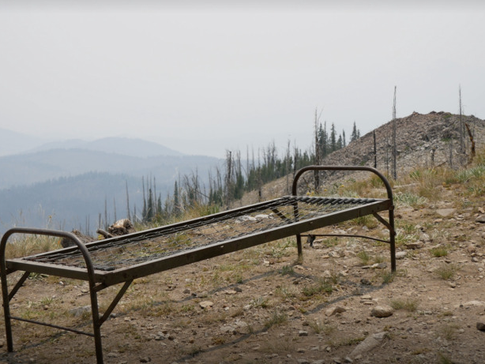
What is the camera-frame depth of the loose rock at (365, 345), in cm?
332.2
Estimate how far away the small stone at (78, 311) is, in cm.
457.8
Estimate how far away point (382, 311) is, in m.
3.861
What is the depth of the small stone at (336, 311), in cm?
406.6
